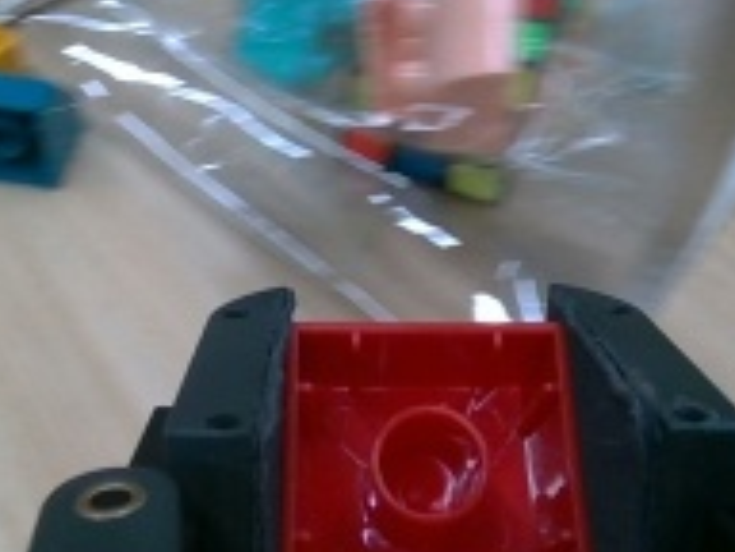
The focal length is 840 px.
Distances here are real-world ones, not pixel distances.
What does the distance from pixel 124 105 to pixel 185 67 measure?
3.0 centimetres

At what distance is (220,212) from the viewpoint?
10.13 inches

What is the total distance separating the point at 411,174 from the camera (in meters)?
0.274

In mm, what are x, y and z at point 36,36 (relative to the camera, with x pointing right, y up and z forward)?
(-120, 86, 300)

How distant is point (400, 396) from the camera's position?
95 mm

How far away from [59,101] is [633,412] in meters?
0.213

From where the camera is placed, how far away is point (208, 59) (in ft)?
0.996

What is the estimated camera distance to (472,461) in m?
0.089

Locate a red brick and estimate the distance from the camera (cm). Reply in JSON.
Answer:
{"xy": [438, 473], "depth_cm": 9.1}

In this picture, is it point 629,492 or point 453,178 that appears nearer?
point 629,492

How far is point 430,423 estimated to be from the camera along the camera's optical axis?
0.089 meters

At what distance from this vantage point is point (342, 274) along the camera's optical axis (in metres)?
0.247

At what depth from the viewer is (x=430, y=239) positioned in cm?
26.0

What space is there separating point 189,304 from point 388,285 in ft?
0.190

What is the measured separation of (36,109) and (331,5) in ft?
0.286

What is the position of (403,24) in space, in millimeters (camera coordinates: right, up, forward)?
(9, 59, 199)

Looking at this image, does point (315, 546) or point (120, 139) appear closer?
point (315, 546)
